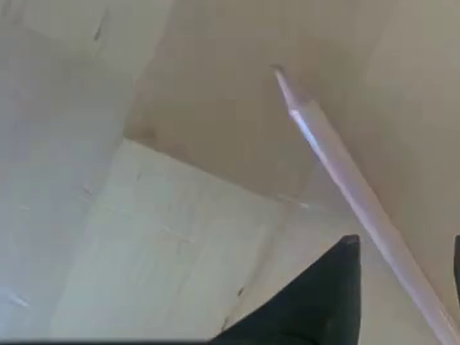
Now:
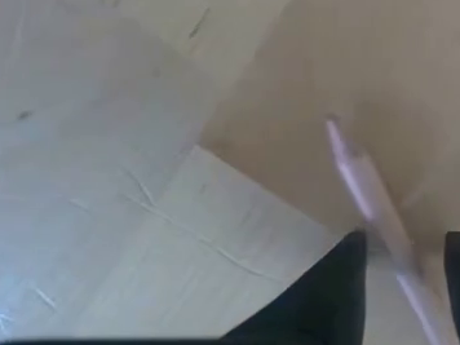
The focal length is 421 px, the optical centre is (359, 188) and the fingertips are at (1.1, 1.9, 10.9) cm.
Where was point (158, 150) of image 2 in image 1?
[90, 149]
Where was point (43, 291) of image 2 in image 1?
[16, 295]
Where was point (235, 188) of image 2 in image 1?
[170, 172]
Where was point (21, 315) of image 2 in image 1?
out of view
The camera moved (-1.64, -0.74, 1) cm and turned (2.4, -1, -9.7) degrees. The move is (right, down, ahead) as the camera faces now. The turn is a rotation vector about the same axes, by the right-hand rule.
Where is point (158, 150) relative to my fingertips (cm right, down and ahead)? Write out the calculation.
Match in image 1: (90, 149)
Lens distortion: small
With the camera's turn undone = (90, 149) rotated by (-2.4, 1, 9.7) degrees = (110, 124)
Parallax in x = 110 - 158 = -48 px
Pixels from centre = 110 - 359 = -249 px
Depth = (focal length · move right - pixels from centre · move ahead) / parallax = (421 · (-1.64) - (-249) · 1) / (-48) = (-690.44 - (-249)) / (-48) = -441.44 / (-48) = 9.2 cm
Right of the camera = (x - centre x) · depth / focal length = (158 - 359) · 9.2 / 421 = -4.4 cm
Down from the camera = (y - centre y) · depth / focal length = (150 - 188) · 9.2 / 421 = -0.8 cm
Offset = (right, down, depth) - fingertips = (-4.4, -0.8, 9.2) - (1.1, 1.9, 10.9) = (-5.5, -2.7, -1.7) cm
Would the fingertips close on that exact spot? no
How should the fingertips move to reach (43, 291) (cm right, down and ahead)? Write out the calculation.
Match in image 1: (16, 295)
Lens distortion: small
With the camera's turn undone = (16, 295) rotated by (-2.4, 1, 9.7) degrees = (11, 254)
Parallax in y = 254 - 291 = -37 px
Pixels from centre = 254 - 188 = 66 px
Depth = (focal length · move down - pixels from centre · move ahead) / parallax = (421 · (-0.74) - 66 · 1) / (-37) = (-311.54 - 66) / (-37) = -377.54 / (-37) = 10.2 cm
Right of the camera = (x - centre x) · depth / focal length = (43 - 359) · 10.2 / 421 = -7.7 cm
Down from the camera = (y - centre y) · depth / focal length = (291 - 188) · 10.2 / 421 = 2.5 cm
Offset = (right, down, depth) - fingertips = (-7.7, 2.5, 10.2) - (1.1, 1.9, 10.9) = (-8.8, 0.6, -0.7) cm
Would the fingertips close on that exact spot? no
